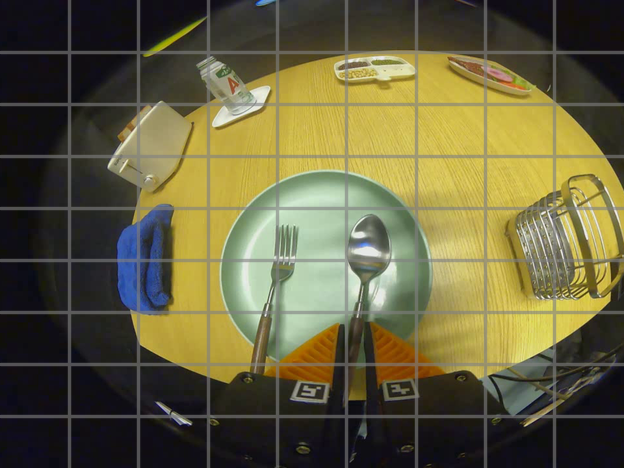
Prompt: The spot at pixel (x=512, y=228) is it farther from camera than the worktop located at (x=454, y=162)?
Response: no

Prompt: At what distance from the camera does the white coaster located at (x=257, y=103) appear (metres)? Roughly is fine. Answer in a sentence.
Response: I'd say 0.35 meters.

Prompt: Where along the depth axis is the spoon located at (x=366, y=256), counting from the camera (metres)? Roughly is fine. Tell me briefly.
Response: Around 0.17 meters.

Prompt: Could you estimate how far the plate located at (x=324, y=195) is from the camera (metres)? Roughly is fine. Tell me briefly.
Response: Looks like 0.20 meters.

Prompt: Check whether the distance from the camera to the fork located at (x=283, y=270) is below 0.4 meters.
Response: yes

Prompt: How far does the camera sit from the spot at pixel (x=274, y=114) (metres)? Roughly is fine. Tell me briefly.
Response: Close to 0.32 meters.

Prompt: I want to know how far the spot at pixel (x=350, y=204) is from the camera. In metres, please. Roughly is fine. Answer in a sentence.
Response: It's 0.19 meters away.

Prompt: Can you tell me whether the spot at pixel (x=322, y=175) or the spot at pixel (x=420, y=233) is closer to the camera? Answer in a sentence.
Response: It's the spot at pixel (x=420, y=233).

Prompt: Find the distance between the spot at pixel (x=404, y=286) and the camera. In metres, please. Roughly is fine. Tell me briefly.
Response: About 0.15 meters from the camera.

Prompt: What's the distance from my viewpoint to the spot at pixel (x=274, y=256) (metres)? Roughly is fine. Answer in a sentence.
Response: The spot at pixel (x=274, y=256) sits about 0.21 meters away.

